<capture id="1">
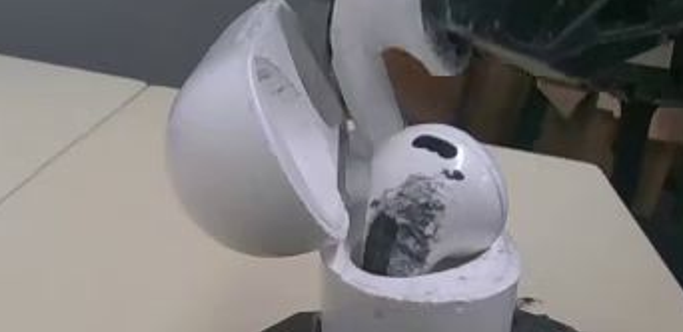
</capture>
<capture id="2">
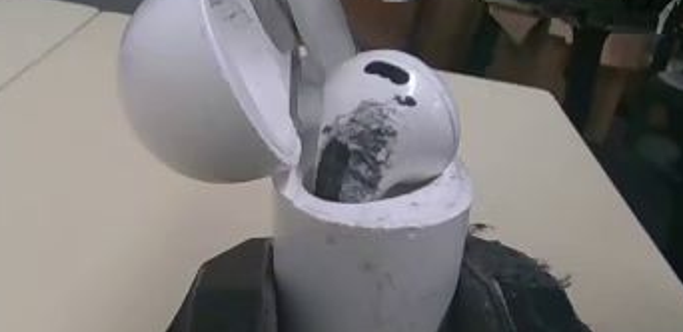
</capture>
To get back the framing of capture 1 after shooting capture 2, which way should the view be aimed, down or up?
up
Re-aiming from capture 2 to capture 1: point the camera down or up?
up
